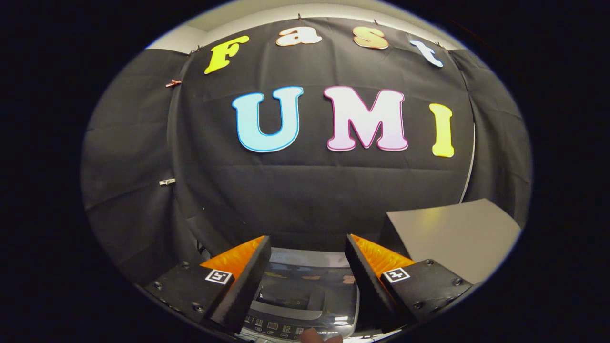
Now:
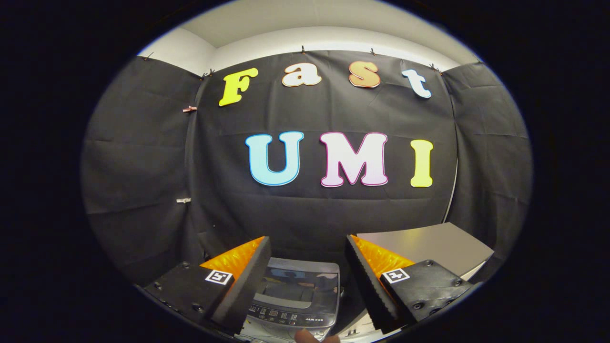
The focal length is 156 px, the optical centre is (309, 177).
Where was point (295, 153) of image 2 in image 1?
[293, 110]
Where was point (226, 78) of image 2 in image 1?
[213, 49]
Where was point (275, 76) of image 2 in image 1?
[268, 39]
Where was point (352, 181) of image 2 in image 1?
[367, 143]
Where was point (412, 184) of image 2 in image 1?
[434, 152]
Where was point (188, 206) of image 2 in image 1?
[172, 187]
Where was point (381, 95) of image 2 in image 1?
[391, 57]
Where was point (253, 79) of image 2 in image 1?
[243, 44]
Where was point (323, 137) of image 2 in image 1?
[328, 91]
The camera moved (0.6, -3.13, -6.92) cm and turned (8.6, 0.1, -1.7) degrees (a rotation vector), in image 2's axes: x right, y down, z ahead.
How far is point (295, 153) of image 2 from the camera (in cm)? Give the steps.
Same point in image 1: (293, 110)
Lens distortion: too large to triangulate
Depth ≈ 32.7 cm
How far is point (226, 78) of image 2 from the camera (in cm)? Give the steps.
Same point in image 1: (213, 49)
Lens distortion: too large to triangulate
Depth ≈ 32.3 cm
